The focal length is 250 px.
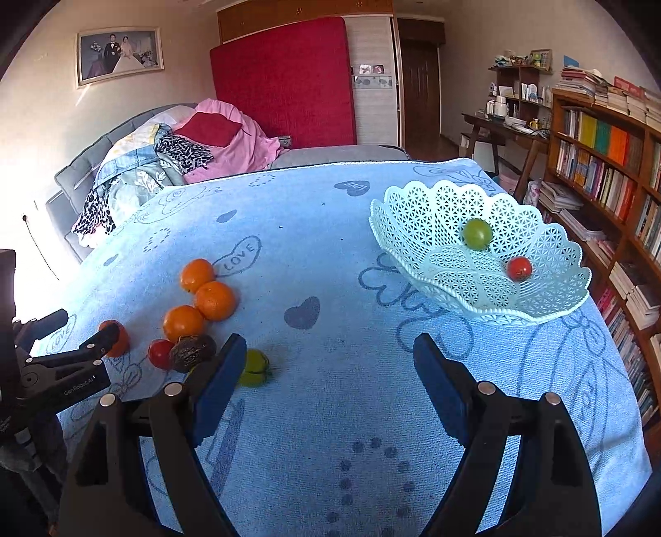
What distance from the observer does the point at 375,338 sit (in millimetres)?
189

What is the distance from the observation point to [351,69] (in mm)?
2455

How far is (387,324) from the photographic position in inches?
7.77

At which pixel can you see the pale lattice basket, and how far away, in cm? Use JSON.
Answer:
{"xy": [426, 231], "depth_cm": 26.5}

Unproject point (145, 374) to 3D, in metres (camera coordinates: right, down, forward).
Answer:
(-0.166, 0.094, 0.174)

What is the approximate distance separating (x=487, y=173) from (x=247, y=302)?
9.411 feet

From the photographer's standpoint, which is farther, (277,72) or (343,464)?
(277,72)

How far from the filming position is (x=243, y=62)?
7.500 ft

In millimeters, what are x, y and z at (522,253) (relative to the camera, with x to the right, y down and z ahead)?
(215, -19, 220)

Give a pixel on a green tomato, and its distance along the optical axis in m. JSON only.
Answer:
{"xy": [476, 234], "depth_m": 0.234}

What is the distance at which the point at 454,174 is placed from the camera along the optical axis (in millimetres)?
411

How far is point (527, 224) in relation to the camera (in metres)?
0.222

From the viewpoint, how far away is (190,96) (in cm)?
211.5

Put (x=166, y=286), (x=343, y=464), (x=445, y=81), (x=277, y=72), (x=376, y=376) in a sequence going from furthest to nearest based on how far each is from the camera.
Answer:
(x=445, y=81)
(x=277, y=72)
(x=166, y=286)
(x=376, y=376)
(x=343, y=464)

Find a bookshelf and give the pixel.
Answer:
(612, 165)

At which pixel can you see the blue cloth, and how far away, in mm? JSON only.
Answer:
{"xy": [331, 231], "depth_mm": 313}

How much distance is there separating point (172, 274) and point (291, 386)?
8.64 inches

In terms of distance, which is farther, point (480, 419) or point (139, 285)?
point (139, 285)

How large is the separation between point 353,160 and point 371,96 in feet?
5.675

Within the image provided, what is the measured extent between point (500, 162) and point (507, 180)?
0.749 m

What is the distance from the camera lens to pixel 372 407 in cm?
14.8
